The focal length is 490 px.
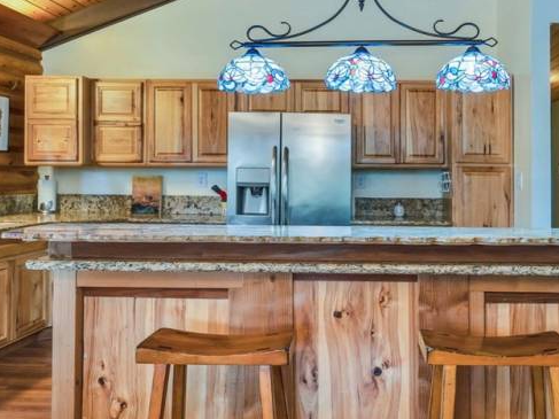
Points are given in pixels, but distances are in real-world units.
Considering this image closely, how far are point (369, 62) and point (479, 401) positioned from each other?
1370 mm

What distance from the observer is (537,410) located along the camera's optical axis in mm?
1644

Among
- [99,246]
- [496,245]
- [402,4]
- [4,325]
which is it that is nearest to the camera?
[496,245]

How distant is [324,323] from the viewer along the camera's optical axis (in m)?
1.82

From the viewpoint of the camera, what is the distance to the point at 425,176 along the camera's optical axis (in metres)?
4.30

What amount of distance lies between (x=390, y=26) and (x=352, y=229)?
311 centimetres

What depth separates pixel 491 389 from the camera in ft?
5.67

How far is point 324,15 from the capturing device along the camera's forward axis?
14.6 feet

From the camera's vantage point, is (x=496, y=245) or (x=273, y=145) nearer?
(x=496, y=245)

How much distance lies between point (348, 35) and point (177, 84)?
1591mm

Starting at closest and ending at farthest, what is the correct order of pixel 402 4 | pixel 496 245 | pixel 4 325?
1. pixel 496 245
2. pixel 4 325
3. pixel 402 4

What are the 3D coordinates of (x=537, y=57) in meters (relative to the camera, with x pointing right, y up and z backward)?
(1.77, 1.04, -3.12)

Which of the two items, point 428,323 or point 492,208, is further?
point 492,208

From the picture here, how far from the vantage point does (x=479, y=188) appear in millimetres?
3736

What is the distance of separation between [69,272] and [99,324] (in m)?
0.22

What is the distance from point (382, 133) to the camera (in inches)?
156

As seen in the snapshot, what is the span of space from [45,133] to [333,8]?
2.72 m

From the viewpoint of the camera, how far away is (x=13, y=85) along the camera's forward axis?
4477 millimetres

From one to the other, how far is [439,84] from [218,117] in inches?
99.6

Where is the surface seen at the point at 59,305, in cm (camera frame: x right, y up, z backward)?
(-80, -35, -195)

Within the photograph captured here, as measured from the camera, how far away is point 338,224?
3.67 meters

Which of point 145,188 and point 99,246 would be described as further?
point 145,188

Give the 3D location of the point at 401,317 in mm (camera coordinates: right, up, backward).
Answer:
(450, -397, -1774)
